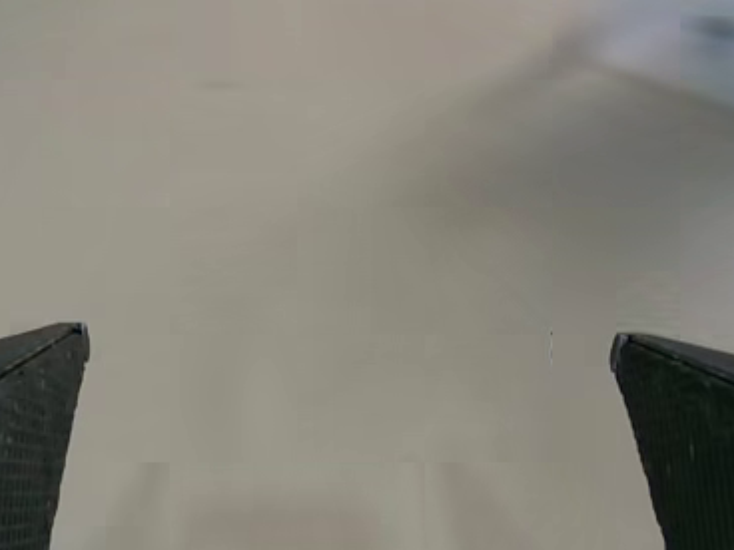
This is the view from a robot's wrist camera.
Which of pixel column 395, row 533 and pixel column 34, row 375 is at the front, depth-wise?
=> Pixel column 34, row 375.
Depth of pixel column 681, row 393 from the viewer?
=> Approx. 0.089 metres.
Find the distance between pixel column 34, row 375 and pixel column 681, row 393.
=> Approx. 0.070 metres.
